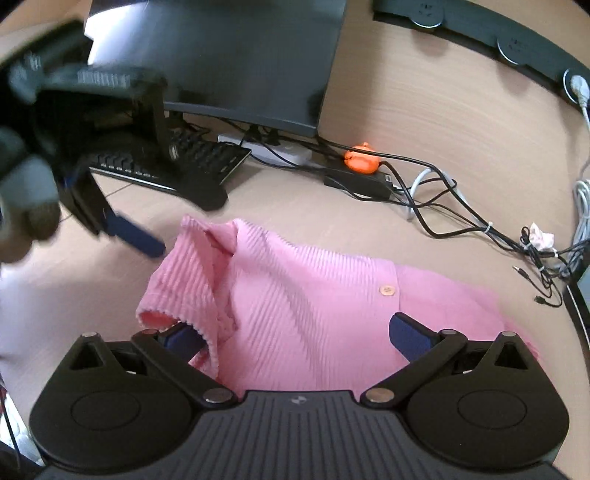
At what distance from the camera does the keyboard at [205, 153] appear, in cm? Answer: 37.6cm.
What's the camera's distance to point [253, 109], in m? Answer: 0.362m.
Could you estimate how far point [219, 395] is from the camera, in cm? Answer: 5.7cm.
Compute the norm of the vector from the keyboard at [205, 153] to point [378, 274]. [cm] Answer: 31.0cm.
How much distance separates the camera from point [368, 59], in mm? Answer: 365mm.
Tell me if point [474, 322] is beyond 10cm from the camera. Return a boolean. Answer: True
